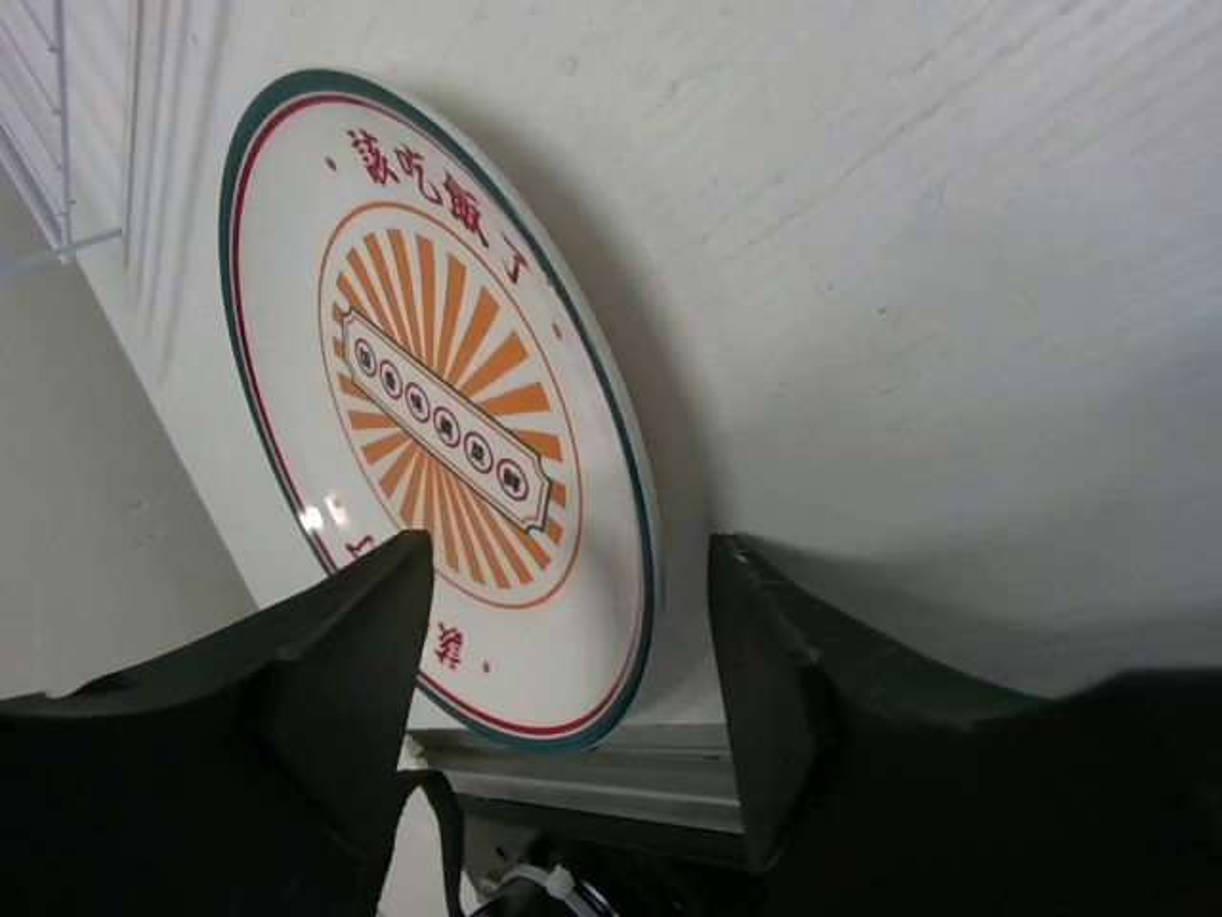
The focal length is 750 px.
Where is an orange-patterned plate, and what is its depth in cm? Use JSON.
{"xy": [430, 383], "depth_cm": 19.8}
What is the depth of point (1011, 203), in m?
0.091
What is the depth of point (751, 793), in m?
0.106
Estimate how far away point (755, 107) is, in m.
0.109
